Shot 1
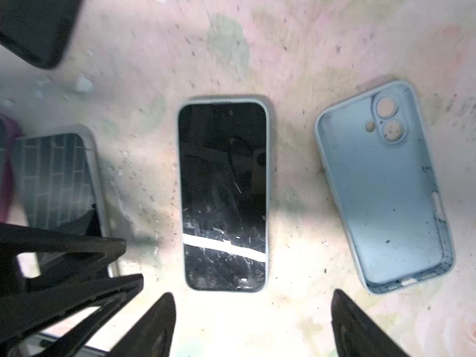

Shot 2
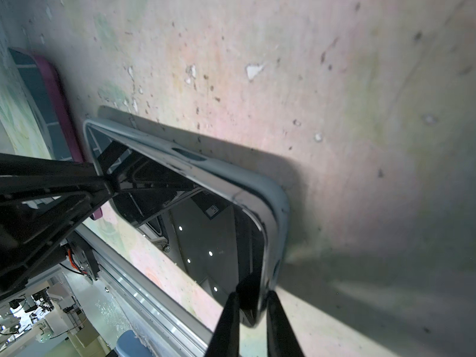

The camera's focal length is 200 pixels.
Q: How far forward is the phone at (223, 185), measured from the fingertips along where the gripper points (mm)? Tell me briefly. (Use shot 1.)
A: 88mm more.
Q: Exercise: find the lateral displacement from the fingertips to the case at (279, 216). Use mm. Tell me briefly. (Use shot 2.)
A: Close to 13mm to the right.
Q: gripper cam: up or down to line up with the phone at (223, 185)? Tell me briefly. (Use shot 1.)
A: Go up.
